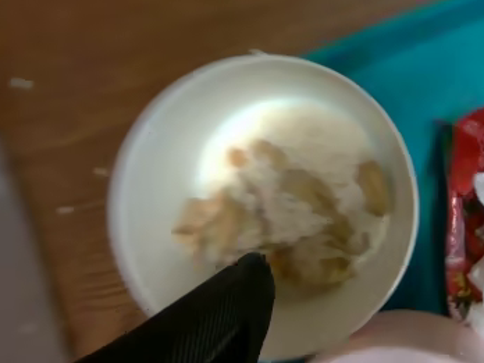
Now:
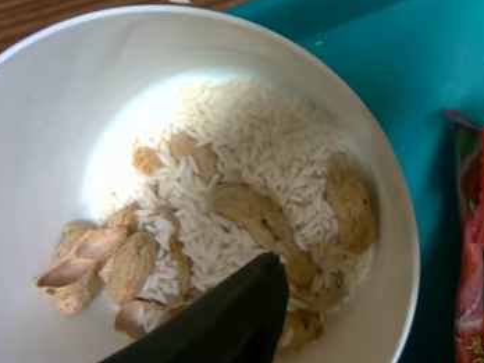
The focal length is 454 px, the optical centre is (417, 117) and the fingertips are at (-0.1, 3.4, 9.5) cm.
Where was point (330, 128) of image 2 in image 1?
[360, 134]
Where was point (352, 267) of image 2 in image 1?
[375, 229]
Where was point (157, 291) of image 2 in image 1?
[247, 241]
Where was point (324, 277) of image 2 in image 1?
[356, 235]
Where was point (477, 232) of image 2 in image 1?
[454, 192]
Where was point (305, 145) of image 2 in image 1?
[344, 145]
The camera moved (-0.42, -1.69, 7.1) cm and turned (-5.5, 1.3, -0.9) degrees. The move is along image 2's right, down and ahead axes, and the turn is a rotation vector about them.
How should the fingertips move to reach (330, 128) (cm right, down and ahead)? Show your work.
In image 1: (360, 134)
Lens distortion: small
With the camera's turn undone = (360, 134) rotated by (5.5, -1.3, 0.9) degrees = (350, 89)
Disparity in y = 89 − 128 = -39 px
Pixels from centre = 89 − 117 = -28 px
Depth = (focal length × move down − pixels from centre × move ahead) ÷ disparity = (454 × (-1.69) − (-28) × 7.1) ÷ (-39) = (-767.26 − (-198.8)) ÷ (-39) = -568.46 ÷ (-39) = 14.6 cm
Right of the camera = (x − centre x) × depth ÷ focal length = (330 − 417) × 14.6 ÷ 454 = -2.8 cm
Down from the camera = (y − centre y) × depth ÷ focal length = (128 − 117) × 14.6 ÷ 454 = 0.4 cm
From the fingertips = (right, down, depth) − fingertips = (-2.8, 0.4, 14.6) − (-0.1, 3.4, 9.5) = (-2.7, -3.0, 5.1) cm
Between the fingers? no
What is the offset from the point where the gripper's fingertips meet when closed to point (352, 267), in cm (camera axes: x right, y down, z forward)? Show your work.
In image 1: (375, 229)
Lens distortion: small
With the camera's turn undone = (375, 229) rotated by (5.5, -1.3, 0.9) degrees = (364, 183)
Disparity in y = 183 − 267 = -84 px
Pixels from centre = 183 − 117 = 66 px
Depth = (focal length × move down − pixels from centre × move ahead) ÷ disparity = (454 × (-1.69) − 66 × 7.1) ÷ (-84) = (-767.26 − 468.6) ÷ (-84) = -1235.86 ÷ (-84) = 14.7 cm
Right of the camera = (x − centre x) × depth ÷ focal length = (352 − 417) × 14.7 ÷ 454 = -2.1 cm
Down from the camera = (y − centre y) × depth ÷ focal length = (267 − 117) × 14.7 ÷ 454 = 4.9 cm
From the fingertips = (right, down, depth) − fingertips = (-2.1, 4.9, 14.7) − (-0.1, 3.4, 9.5) = (-2.0, 1.5, 5.2) cm
Between the fingers? no
